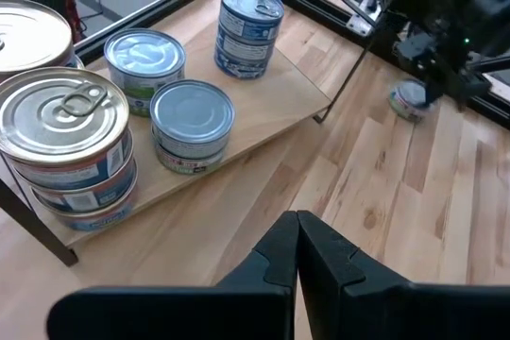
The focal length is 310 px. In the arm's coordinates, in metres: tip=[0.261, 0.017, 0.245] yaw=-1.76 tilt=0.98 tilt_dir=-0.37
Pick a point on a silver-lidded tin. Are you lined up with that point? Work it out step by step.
Silver-lidded tin: at (54, 113)
Where the gripper would land if lowered vertically: (218, 329)
Offset right in the picture ≈ -0.146 m
Offset up in the picture ≈ 0.110 m
Picture right, in the arm's axes = (cos(yaw), sin(yaw)) = (cos(-1.76), sin(-1.76)) = (-0.188, -0.982)
Picture up, in the arm's axes = (-sin(yaw), cos(yaw)) = (0.982, -0.188)
Move = offset right × picture right + offset up × picture up = -0.146 × (-0.188, -0.982) + 0.110 × (0.982, -0.188) = (0.135, 0.123) m
New position = tip + move = (0.261, 0.017) + (0.135, 0.123) = (0.396, 0.140) m
Distance to move = √(0.135² + 0.123²) = 0.183 m
Lined up (within 0.02 m)? 0.183 ≥ 0.02, so no
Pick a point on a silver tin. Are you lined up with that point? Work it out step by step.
Silver tin: at (248, 17)
Where the gripper would land if lowered vertically: (218, 329)
Offset right in the picture ≈ -0.013 m, ignoring height (the point only appears right of the landing spot because of the viewpoint)
Offset up in the picture ≈ 0.337 m
Picture right, in the arm's axes = (cos(yaw), sin(yaw)) = (cos(-1.76), sin(-1.76)) = (-0.188, -0.982)
Picture up, in the arm's axes = (-sin(yaw), cos(yaw)) = (0.982, -0.188)
Move = offset right × picture right + offset up × picture up = -0.013 × (-0.188, -0.982) + 0.337 × (0.982, -0.188) = (0.333, -0.051) m
New position = tip + move = (0.261, 0.017) + (0.333, -0.051) = (0.594, -0.034) m
Distance to move = √(0.333² + (-0.051)²) = 0.337 m
Lined up (within 0.02 m)? 0.337 ≥ 0.02, so no
